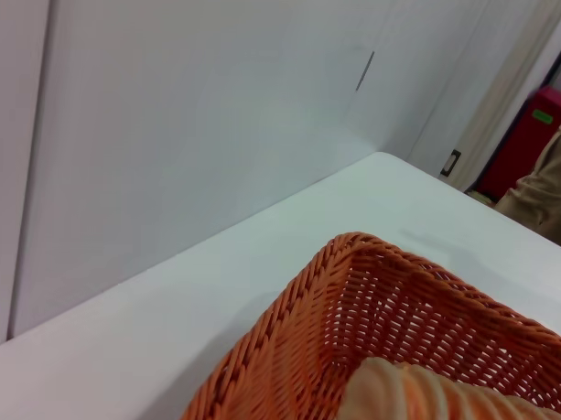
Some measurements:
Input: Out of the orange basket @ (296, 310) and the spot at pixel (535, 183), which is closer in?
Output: the orange basket @ (296, 310)
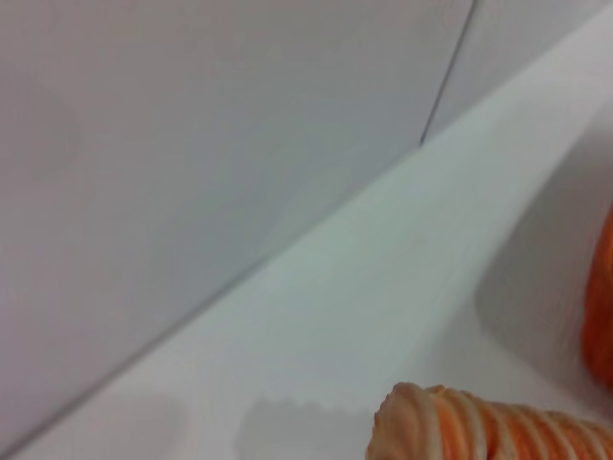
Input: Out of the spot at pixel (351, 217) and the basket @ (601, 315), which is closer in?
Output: the basket @ (601, 315)
